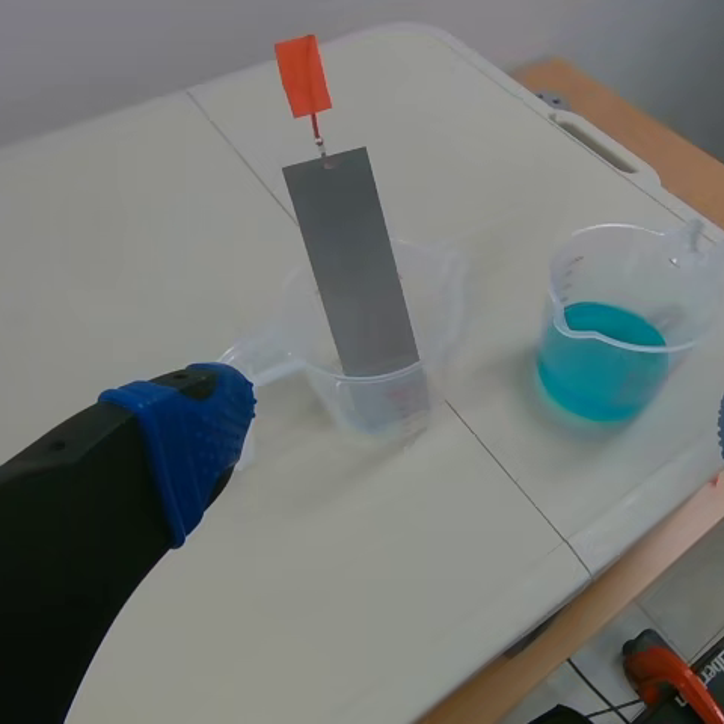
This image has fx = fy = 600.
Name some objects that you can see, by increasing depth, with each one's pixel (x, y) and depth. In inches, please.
blue liquid: [590, 379]; 14.8 in
clear plastic beaker: [418, 320]; 18.6 in

